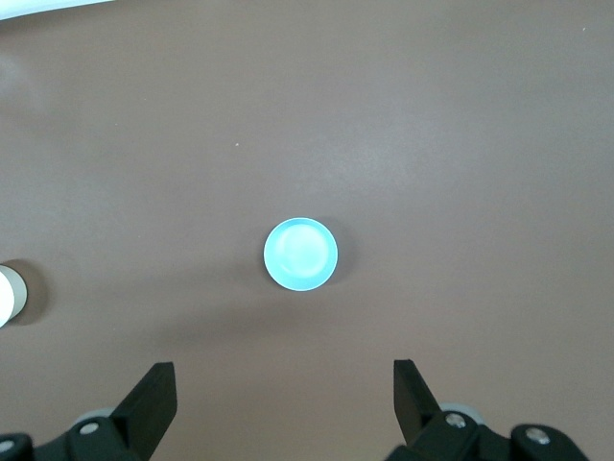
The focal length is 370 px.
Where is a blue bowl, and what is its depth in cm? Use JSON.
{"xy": [301, 254], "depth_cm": 64.4}
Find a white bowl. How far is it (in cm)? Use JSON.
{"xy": [11, 296], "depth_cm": 61.8}
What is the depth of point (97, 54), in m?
0.631
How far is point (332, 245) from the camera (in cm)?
62.5
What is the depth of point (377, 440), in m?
0.672
